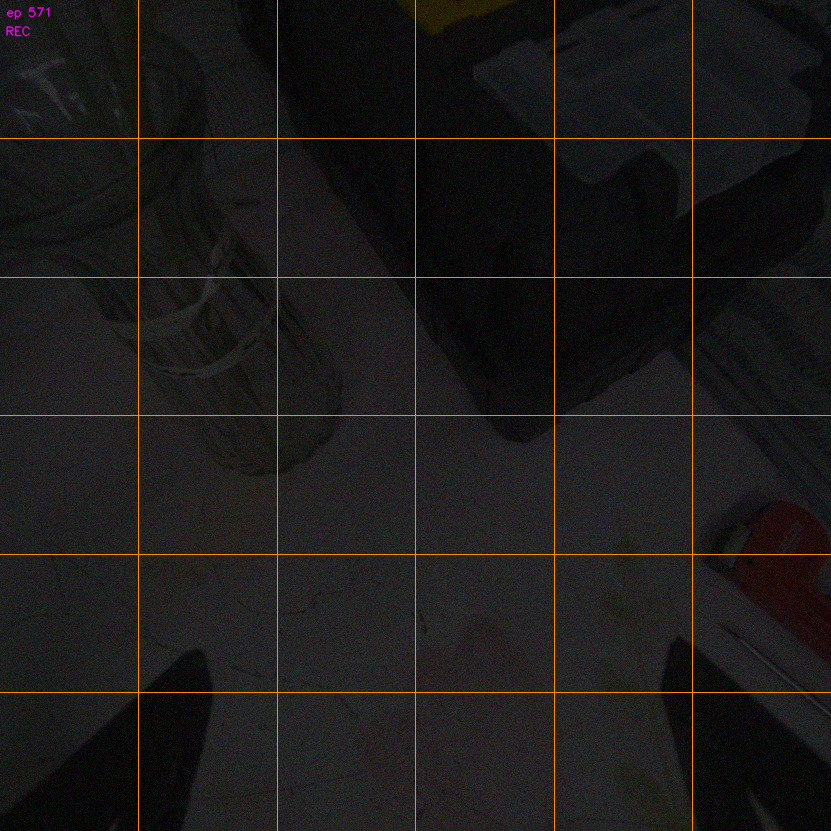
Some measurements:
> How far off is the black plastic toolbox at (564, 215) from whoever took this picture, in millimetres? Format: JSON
{"answer_mm": 174}
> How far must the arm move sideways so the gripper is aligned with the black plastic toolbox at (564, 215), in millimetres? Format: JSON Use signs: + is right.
{"right_mm": 48}
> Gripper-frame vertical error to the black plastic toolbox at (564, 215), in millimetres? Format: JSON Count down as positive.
{"down_mm": -70}
